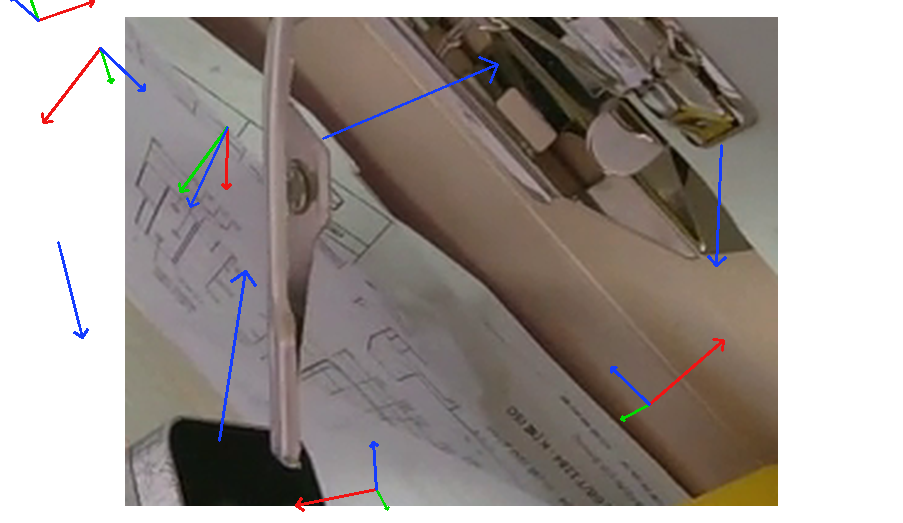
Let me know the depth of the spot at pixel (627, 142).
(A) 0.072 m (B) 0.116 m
(B) 0.116 m
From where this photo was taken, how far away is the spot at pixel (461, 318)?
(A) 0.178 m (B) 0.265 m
(A) 0.178 m
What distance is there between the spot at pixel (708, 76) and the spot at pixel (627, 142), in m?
0.016 m.
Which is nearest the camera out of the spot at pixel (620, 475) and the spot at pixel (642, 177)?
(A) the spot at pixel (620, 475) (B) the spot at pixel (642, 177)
(B) the spot at pixel (642, 177)
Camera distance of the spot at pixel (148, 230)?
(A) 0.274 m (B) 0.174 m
(A) 0.274 m
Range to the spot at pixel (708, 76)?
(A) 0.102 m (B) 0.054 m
(A) 0.102 m
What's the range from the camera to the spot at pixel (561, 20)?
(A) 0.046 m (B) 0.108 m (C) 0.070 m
(B) 0.108 m
